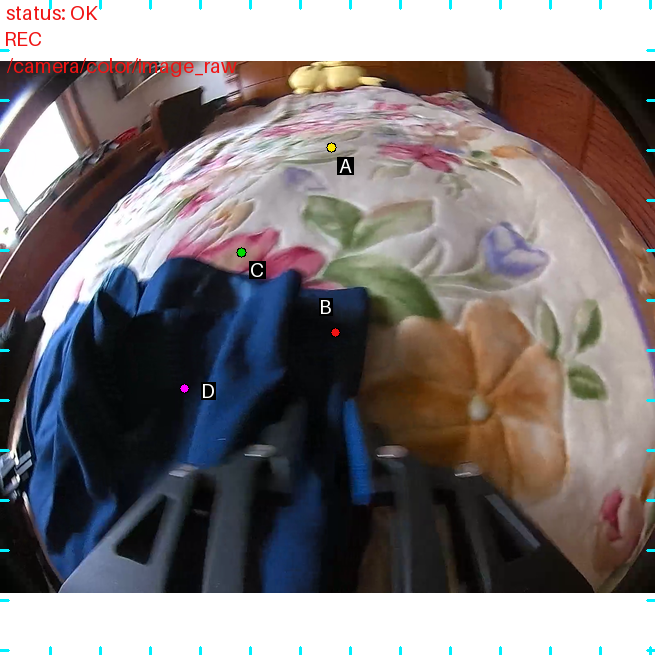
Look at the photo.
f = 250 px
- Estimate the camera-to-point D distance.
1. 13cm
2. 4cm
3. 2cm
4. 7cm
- 1.
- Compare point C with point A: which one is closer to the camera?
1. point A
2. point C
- 2.
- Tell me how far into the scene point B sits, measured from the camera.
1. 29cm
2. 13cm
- 2.
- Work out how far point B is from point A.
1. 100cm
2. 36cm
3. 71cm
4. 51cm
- 2.
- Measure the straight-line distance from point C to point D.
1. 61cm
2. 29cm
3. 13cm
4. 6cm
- 3.
